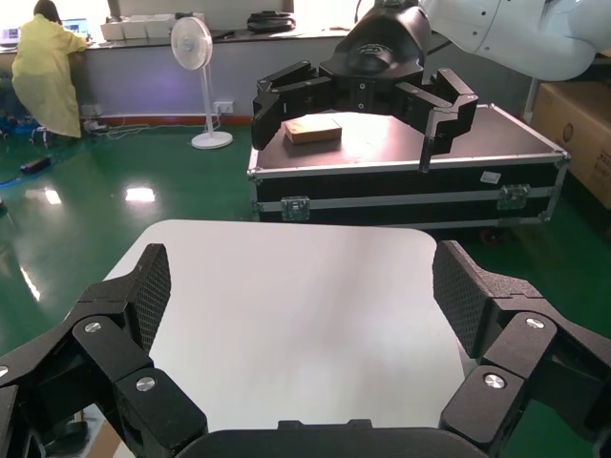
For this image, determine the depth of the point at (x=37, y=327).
1.48 meters
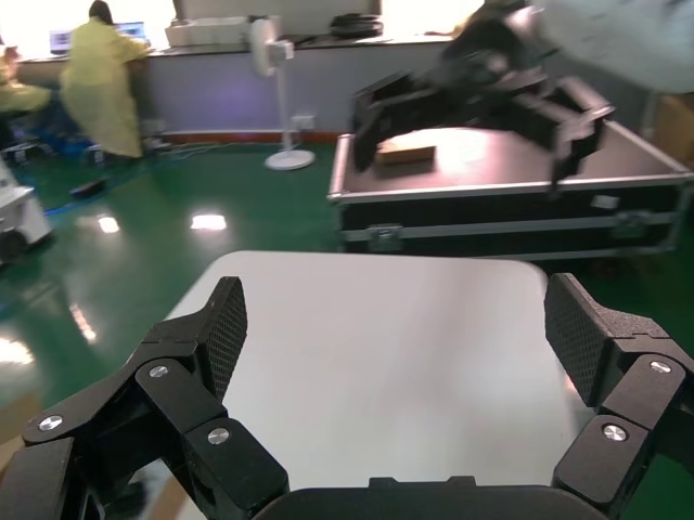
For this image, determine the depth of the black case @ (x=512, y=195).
1.73 meters
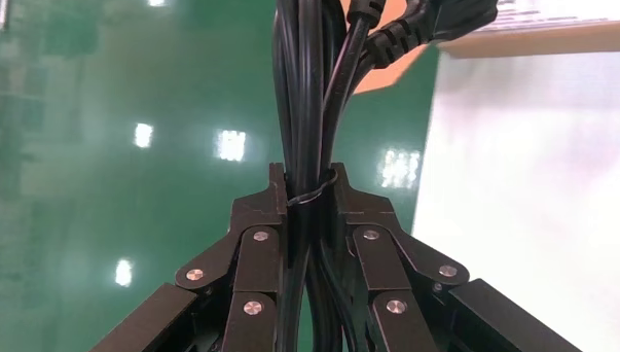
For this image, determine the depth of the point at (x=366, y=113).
1.22 meters
